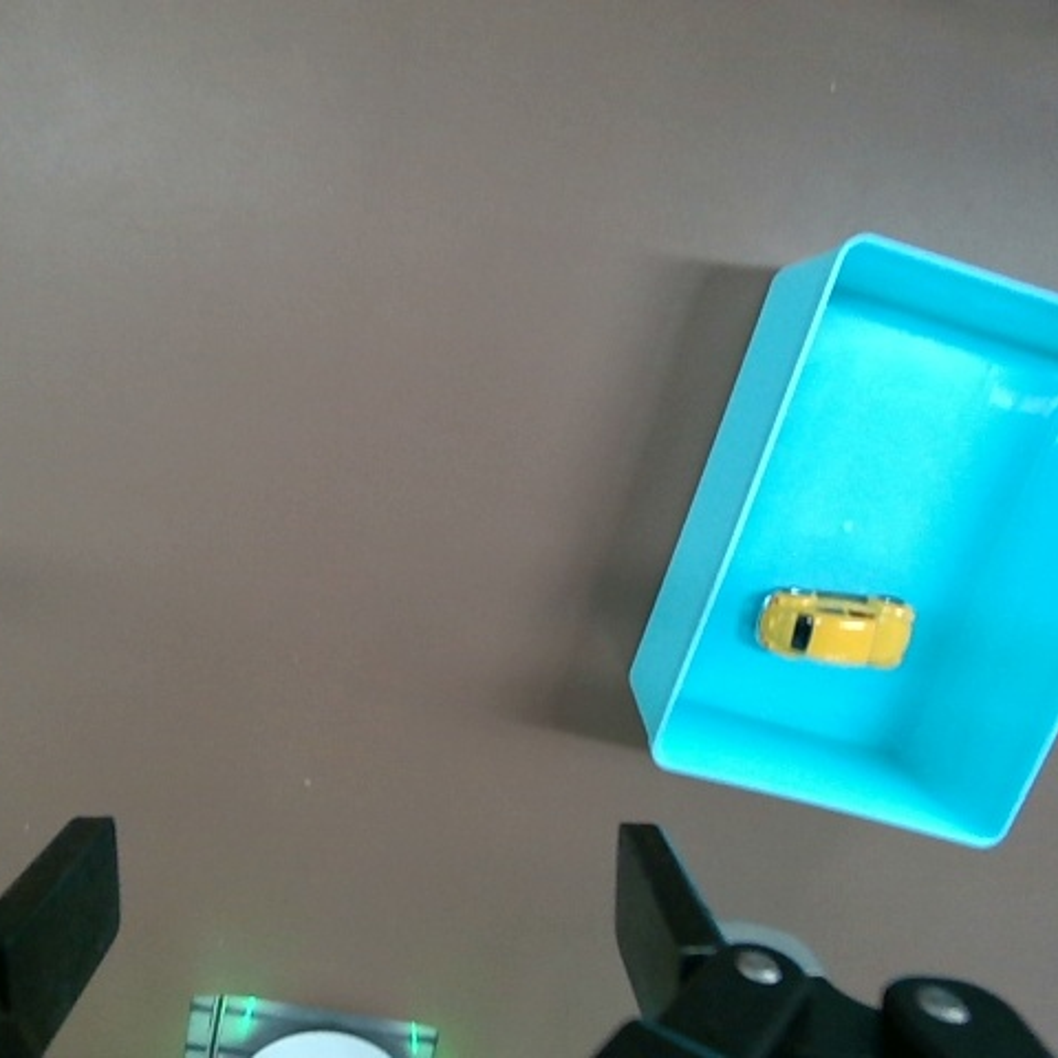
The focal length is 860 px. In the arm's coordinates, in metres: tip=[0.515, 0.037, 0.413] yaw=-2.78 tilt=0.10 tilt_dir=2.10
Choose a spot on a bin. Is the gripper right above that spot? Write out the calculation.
Bin: pixel (710, 558)
Where the gripper would land: (397, 487)
Offset right in the picture ~ 0.179 m
Offset up in the picture ~ -0.027 m
Picture right, in the arm's axes = (cos(yaw), sin(yaw)) = (cos(-2.78), sin(-2.78)) = (-0.935, -0.354)
Picture up, in the arm's axes = (-sin(yaw), cos(yaw)) = (0.354, -0.935)
Move = offset right * picture right + offset up * picture up = 0.179 * (-0.935, -0.354) + (-0.027) * (0.354, -0.935) = (-0.177, -0.038) m
Target = tip + move = (0.515, 0.037) + (-0.177, -0.038) = (0.338, -0.001) m
Distance to move = sqrt((-0.177)**2 + (-0.038)**2) = 0.181 m
Lined up (within 0.02 m)? 0.181 >= 0.02, so no
